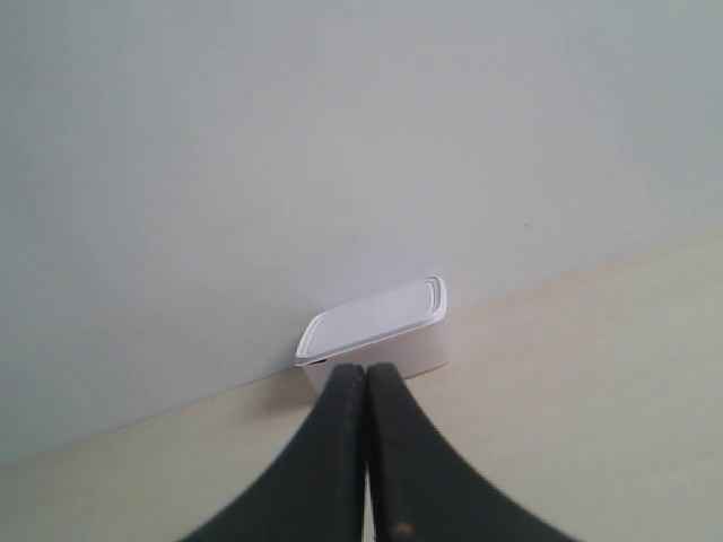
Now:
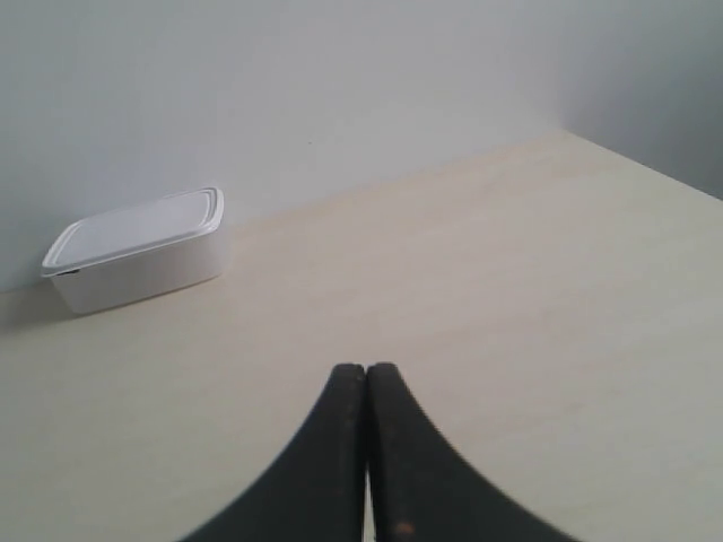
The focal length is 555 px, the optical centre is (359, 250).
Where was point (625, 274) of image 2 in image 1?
out of view
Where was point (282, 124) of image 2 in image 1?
[499, 211]
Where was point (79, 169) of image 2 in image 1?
[321, 269]
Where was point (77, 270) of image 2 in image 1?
[324, 359]
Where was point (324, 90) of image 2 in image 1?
[540, 174]
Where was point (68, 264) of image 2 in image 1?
[317, 354]
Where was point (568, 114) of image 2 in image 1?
out of view
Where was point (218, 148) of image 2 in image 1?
[438, 239]
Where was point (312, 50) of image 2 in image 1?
[525, 137]
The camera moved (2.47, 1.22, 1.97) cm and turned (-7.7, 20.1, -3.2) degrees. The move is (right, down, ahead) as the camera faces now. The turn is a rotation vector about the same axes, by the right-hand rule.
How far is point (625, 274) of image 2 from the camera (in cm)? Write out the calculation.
Match in image 1: out of view, so can't triangulate
Depth by eye ≈ 45.1 cm
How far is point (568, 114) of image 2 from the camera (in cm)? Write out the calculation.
Match in image 1: out of view, so can't triangulate
Depth by eye ≈ 72.3 cm
